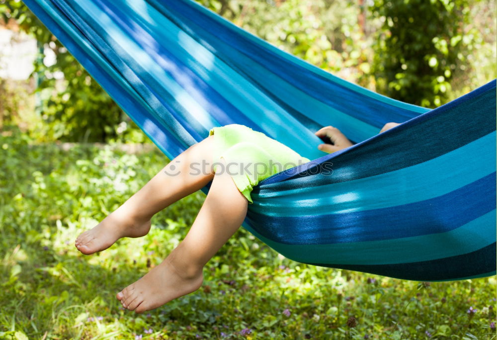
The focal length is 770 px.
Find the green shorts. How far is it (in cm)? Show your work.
Location: (250, 155)
Edges: (214, 146), (309, 160)
Size in pixels = sqrt((309 - 214)**2 + (160 - 146)**2) = 96 px
Actual size ~ 18.0 cm
Depth = focal length * actual size / size in pixels = 770 * 18.0 / 96 = 144.4 cm
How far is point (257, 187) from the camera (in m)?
1.410
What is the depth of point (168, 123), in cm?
159.4
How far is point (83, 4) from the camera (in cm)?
167.5
